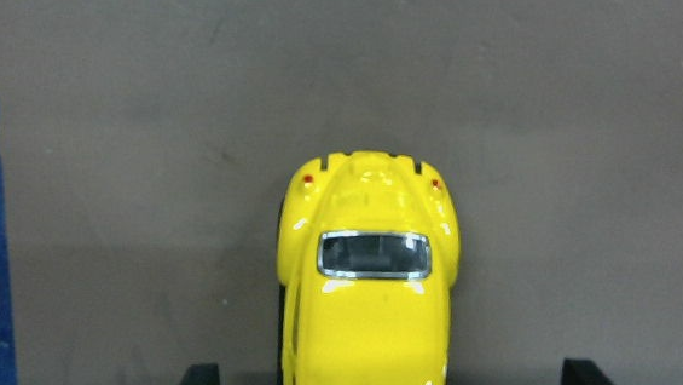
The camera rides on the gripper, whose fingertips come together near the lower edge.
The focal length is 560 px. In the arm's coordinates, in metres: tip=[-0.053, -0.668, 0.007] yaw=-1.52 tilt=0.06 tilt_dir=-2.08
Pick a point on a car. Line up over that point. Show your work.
Car: at (369, 227)
Going straight down, the gripper lands at: (388, 379)
Offset right in the image ≈ -0.007 m
Offset up in the image ≈ 0.049 m
Image right, in the arm's axes = (cos(yaw), sin(yaw)) = (cos(-1.52), sin(-1.52)) = (0.051, -0.999)
Image up, in the arm's axes = (-sin(yaw), cos(yaw)) = (0.999, 0.051)
Move = offset right × image right + offset up × image up = -0.007 × (0.051, -0.999) + 0.049 × (0.999, 0.051) = (0.049, 0.009) m
New position = tip + move = (-0.053, -0.668) + (0.049, 0.009) = (-0.004, -0.659) m
Length of the move = √(0.049² + 0.009²) = 0.050 m
Lined up before the move (within 0.02 m)? 0.050 ≥ 0.02, so no
